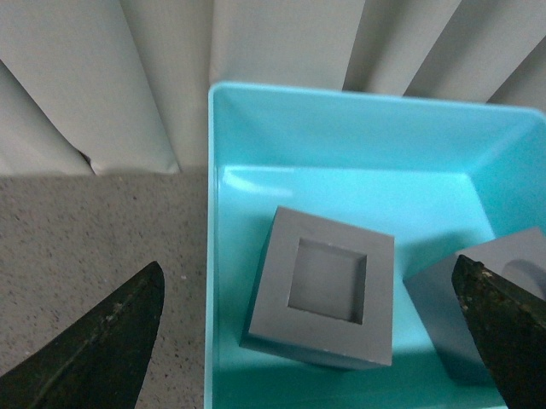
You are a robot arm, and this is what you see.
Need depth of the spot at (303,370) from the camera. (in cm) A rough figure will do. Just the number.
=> 26
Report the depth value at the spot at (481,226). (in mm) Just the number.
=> 379
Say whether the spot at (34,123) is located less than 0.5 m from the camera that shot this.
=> Yes.
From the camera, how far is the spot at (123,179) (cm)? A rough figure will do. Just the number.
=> 33
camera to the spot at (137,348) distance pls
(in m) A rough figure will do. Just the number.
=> 0.08
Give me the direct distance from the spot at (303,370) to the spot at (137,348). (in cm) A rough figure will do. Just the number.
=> 21
